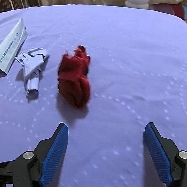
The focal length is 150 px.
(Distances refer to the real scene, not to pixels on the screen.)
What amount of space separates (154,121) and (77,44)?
14.3 centimetres

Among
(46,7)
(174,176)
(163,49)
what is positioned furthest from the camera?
(46,7)

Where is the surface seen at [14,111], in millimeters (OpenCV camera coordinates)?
(-83, 19, 141)

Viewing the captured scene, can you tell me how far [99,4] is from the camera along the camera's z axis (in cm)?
36.9

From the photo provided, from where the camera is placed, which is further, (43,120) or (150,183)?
(43,120)

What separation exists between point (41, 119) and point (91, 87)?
5.9 centimetres

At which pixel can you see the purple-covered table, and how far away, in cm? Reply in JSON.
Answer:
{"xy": [130, 48], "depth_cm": 18.5}

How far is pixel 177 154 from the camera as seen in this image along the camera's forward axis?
2.75 inches

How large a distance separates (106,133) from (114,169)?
31 millimetres

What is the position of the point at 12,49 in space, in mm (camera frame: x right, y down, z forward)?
(-116, -61, 185)

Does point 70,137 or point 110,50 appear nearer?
point 70,137

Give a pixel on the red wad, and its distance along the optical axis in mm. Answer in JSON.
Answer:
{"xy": [75, 80], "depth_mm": 117}

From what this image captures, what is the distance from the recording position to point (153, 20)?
0.765 feet

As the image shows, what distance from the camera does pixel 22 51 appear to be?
20.3 centimetres

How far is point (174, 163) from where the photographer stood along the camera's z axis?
67 mm

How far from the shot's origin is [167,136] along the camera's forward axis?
0.367 feet

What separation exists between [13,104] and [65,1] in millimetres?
1939

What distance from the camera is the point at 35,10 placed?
0.303 m

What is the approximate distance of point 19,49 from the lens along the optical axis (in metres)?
0.206
